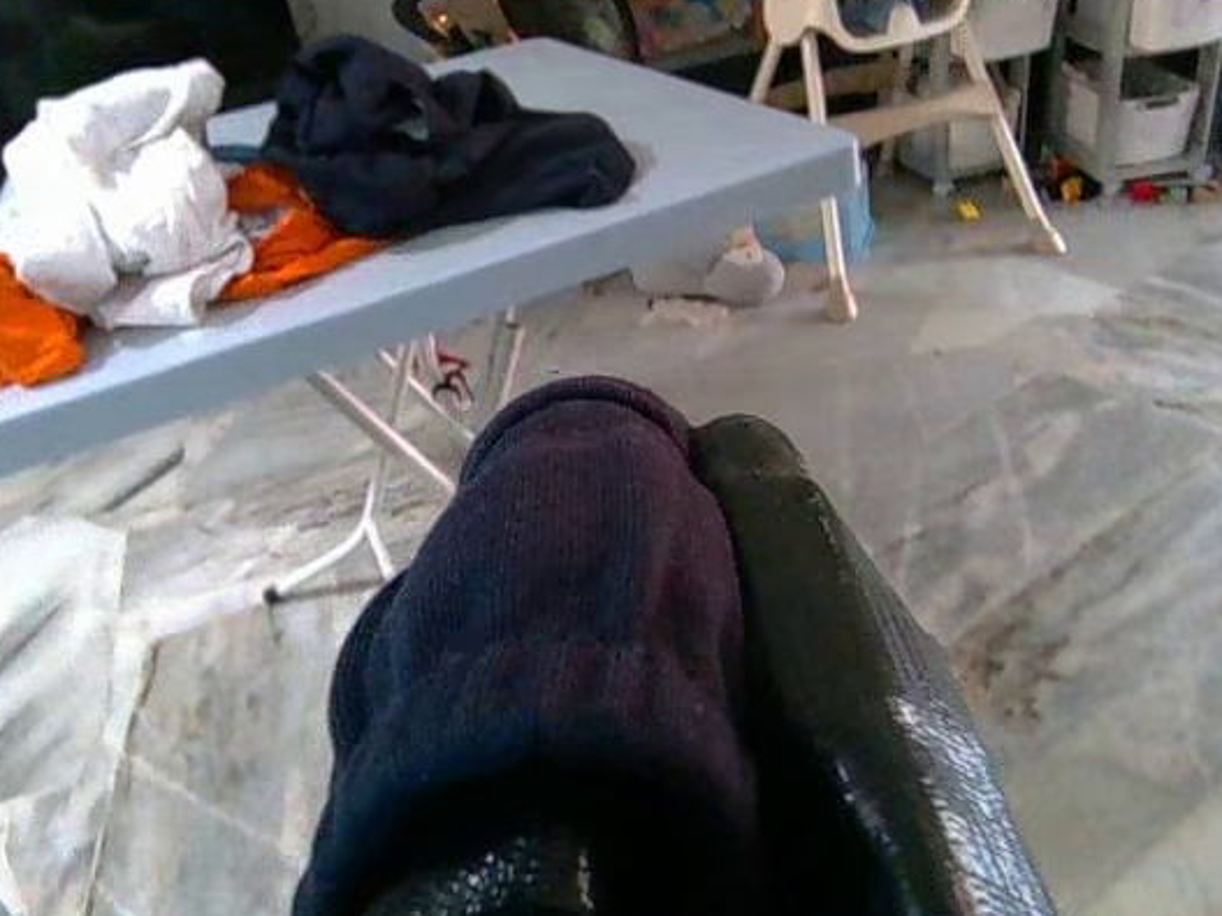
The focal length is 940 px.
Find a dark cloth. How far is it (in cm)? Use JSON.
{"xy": [402, 154], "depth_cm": 75.3}
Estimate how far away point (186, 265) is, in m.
0.72
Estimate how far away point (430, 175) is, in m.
0.75
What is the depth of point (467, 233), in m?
0.77
